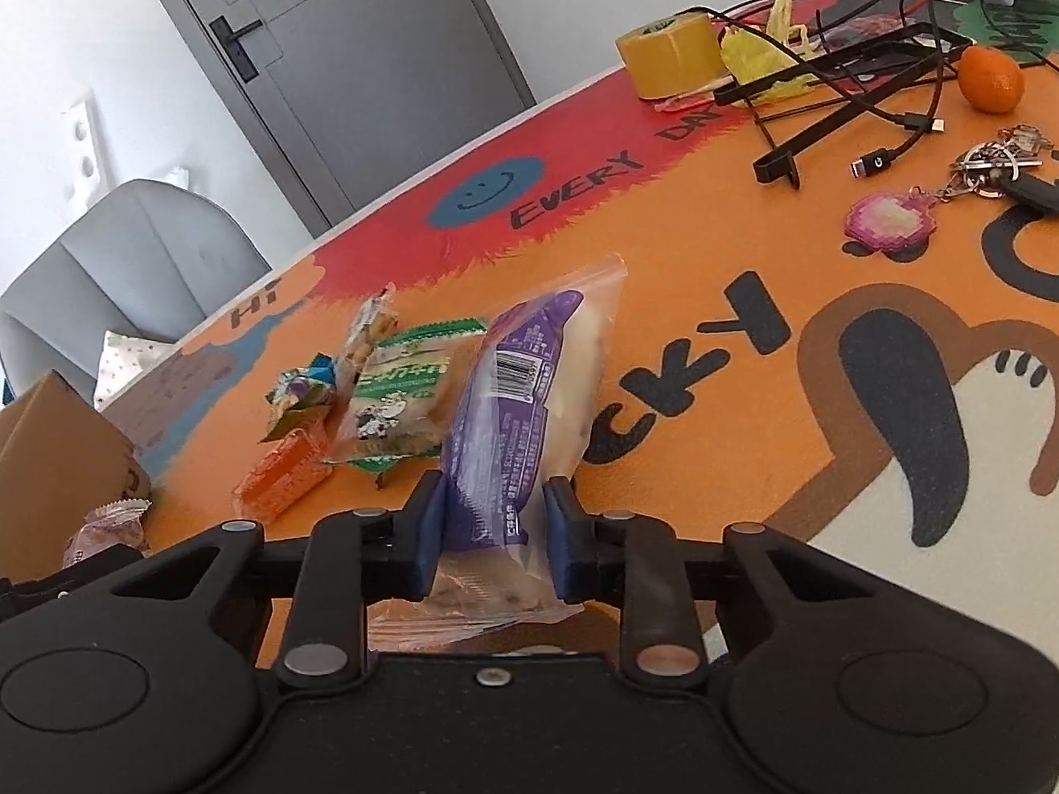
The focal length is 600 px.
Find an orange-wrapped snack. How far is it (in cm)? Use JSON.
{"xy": [295, 463], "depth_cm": 24.7}
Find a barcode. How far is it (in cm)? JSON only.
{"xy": [514, 368], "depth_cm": 15.2}
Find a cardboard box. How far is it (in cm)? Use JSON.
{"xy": [22, 481], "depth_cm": 22.0}
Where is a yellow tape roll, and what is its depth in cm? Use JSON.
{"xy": [670, 56], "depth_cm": 39.3}
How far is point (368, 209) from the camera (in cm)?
52.9
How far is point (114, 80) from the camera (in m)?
1.43
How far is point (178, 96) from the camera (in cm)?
153.6
